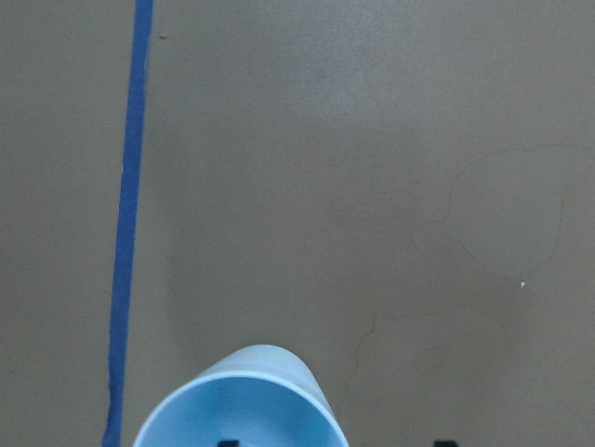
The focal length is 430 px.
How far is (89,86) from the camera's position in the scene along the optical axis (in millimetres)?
238

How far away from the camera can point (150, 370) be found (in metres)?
0.231

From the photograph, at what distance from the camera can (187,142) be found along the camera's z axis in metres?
0.237

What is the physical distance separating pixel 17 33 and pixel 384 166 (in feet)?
0.719

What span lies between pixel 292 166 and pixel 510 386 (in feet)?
0.547

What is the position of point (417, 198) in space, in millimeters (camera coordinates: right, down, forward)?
(66, -13, 234)

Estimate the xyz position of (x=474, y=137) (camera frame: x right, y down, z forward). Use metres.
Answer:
(0.097, -0.046, 0.236)

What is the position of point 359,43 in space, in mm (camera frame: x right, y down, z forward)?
(34, -99, 238)

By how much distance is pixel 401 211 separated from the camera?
234 millimetres

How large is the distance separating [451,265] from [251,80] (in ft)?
0.490

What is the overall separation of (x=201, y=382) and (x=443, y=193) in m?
0.157

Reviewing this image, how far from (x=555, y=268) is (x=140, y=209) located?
0.228 meters

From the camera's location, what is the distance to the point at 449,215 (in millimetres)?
234

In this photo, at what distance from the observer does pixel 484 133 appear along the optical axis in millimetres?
236

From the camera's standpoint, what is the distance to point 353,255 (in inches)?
9.17

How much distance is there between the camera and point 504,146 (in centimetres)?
23.5

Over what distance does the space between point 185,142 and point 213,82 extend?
0.037 metres

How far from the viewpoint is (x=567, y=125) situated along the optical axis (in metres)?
0.235
